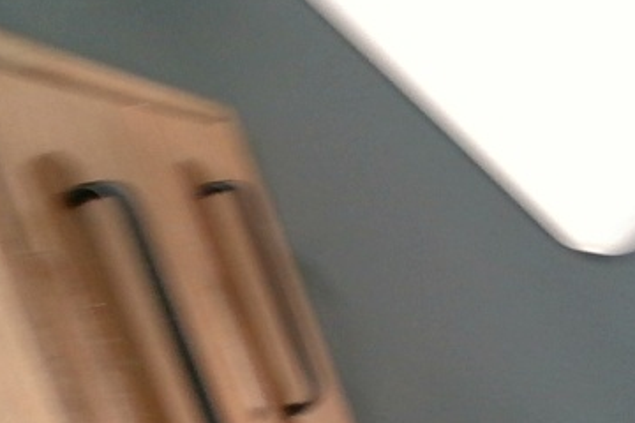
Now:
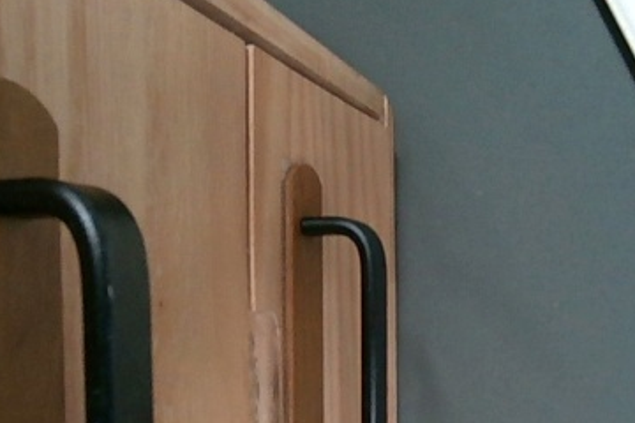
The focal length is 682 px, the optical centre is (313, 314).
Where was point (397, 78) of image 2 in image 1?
[223, 95]
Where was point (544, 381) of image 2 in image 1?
[380, 251]
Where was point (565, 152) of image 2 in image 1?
[340, 107]
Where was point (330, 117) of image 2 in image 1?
[189, 134]
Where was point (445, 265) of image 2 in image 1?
[296, 202]
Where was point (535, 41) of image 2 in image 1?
[298, 45]
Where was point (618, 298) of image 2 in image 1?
[403, 183]
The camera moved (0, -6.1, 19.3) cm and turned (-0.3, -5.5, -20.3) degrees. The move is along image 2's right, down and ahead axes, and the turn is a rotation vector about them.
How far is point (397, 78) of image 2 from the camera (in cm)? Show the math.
Match in image 1: (223, 95)
Lens distortion: small
Without the rotation = (223, 95) rotated by (0.3, 5.5, 20.3) degrees = (369, 86)
Shift in x = 369 - 397 = -28 px
Pixels from centre = 369 - 313 = 56 px
Depth = (focal length × move right - pixels from centre × move ahead) / shift = (682 × 0 - 56 × 19.3) / (-28) = (0 - 1080.8) / (-28) = -1080.8 / (-28) = 38.6 cm
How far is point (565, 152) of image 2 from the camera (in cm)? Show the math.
Match in image 1: (340, 107)
Lens distortion: small
Without the rotation = (340, 107) rotated by (0.3, 5.5, 20.3) degrees = (477, 135)
Shift in x = 477 - 565 = -88 px
Pixels from centre = 477 - 313 = 164 px
Depth = (focal length × move right - pixels from centre × move ahead) / shift = (682 × 0 - 164 × 19.3) / (-88) = (0 - 3165.2) / (-88) = -3165.2 / (-88) = 36.0 cm
